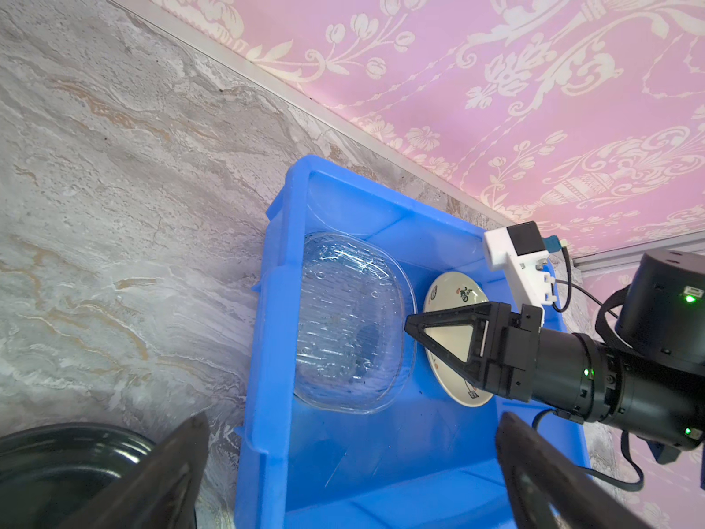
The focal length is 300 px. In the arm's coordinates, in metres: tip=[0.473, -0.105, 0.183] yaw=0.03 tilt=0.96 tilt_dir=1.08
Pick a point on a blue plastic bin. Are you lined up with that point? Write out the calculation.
Blue plastic bin: at (401, 467)
Spot straight below the gripper: (268, 408)
Offset right in the image ~ 0.174 m
Offset up in the image ~ -0.070 m
Image right, in the arm's axes = (cos(yaw), sin(yaw)) = (cos(0.03), sin(0.03)) = (1.000, 0.030)
Image up, in the arm's axes = (-sin(yaw), cos(yaw)) = (-0.030, 1.000)
Move = offset right * image right + offset up * image up = 0.174 * (1.000, 0.030) + (-0.070) * (-0.030, 1.000) = (0.176, -0.065) m
Target = tip + move = (0.473, -0.105) + (0.176, -0.065) = (0.649, -0.170) m
Length of the move = sqrt(0.176**2 + (-0.065)**2) = 0.188 m
Lined up (within 0.02 m)? 0.188 >= 0.02, so no
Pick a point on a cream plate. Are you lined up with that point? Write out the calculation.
Cream plate: at (454, 291)
Spot straight below the gripper: (268, 408)
Offset right in the image ~ 0.277 m
Offset up in the image ~ 0.106 m
Image right, in the arm's axes = (cos(yaw), sin(yaw)) = (cos(0.03), sin(0.03)) = (1.000, 0.030)
Image up, in the arm's axes = (-sin(yaw), cos(yaw)) = (-0.030, 1.000)
Move = offset right * image right + offset up * image up = 0.277 * (1.000, 0.030) + 0.106 * (-0.030, 1.000) = (0.274, 0.114) m
Target = tip + move = (0.473, -0.105) + (0.274, 0.114) = (0.747, 0.009) m
Length of the move = sqrt(0.274**2 + 0.114**2) = 0.297 m
Lined up (within 0.02 m)? 0.297 >= 0.02, so no
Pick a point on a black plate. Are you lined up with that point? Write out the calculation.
Black plate: at (25, 480)
Spot straight below the gripper: (268, 408)
Offset right in the image ~ -0.095 m
Offset up in the image ~ -0.034 m
Image right, in the arm's axes = (cos(yaw), sin(yaw)) = (cos(0.03), sin(0.03)) = (1.000, 0.030)
Image up, in the arm's axes = (-sin(yaw), cos(yaw)) = (-0.030, 1.000)
Move = offset right * image right + offset up * image up = -0.095 * (1.000, 0.030) + (-0.034) * (-0.030, 1.000) = (-0.094, -0.037) m
Target = tip + move = (0.473, -0.105) + (-0.094, -0.037) = (0.379, -0.142) m
Length of the move = sqrt((-0.094)**2 + (-0.037)**2) = 0.101 m
Lined up (within 0.02 m)? 0.101 >= 0.02, so no
